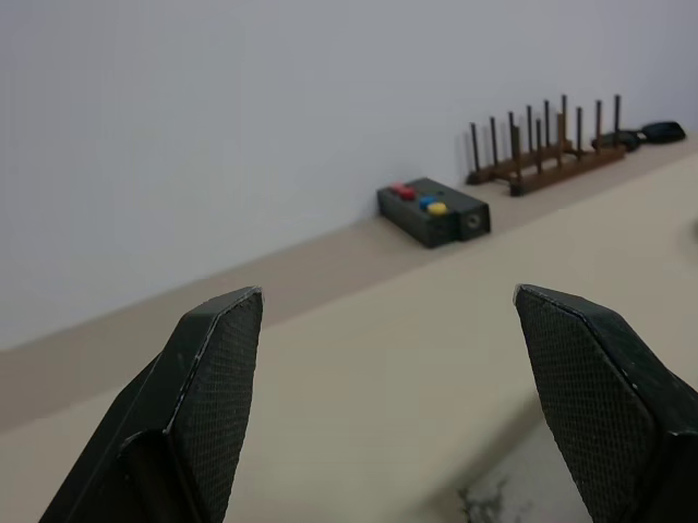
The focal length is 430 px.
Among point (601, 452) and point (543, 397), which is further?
point (543, 397)

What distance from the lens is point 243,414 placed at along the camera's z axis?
8.7cm

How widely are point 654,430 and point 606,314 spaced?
2.2 cm

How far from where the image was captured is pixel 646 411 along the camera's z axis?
5.9 centimetres

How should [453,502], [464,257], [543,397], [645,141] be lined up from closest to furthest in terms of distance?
[543,397], [453,502], [464,257], [645,141]

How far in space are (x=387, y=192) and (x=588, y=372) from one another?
56.4cm

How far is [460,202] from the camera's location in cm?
52.2

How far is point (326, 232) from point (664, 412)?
1.891 feet

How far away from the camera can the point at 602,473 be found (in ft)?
0.225

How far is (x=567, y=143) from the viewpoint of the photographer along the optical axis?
27.92 inches

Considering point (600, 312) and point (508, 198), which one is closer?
point (600, 312)

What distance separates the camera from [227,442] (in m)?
0.076

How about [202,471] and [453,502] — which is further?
[453,502]

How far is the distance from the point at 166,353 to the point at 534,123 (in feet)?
2.501

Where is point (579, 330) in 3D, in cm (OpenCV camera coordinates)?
(4.1, 1.2, 7.5)

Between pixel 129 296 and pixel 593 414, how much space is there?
0.570 m

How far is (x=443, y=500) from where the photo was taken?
22.0 cm

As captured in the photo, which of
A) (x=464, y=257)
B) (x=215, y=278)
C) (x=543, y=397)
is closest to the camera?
(x=543, y=397)

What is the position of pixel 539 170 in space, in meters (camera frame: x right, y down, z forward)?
(0.272, -0.131, 0.608)

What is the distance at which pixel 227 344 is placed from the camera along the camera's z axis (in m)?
0.079

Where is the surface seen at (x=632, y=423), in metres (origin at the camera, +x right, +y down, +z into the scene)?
(0.041, 0.024, 0.062)

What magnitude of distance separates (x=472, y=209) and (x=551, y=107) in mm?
352

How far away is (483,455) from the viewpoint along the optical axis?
23.7 centimetres
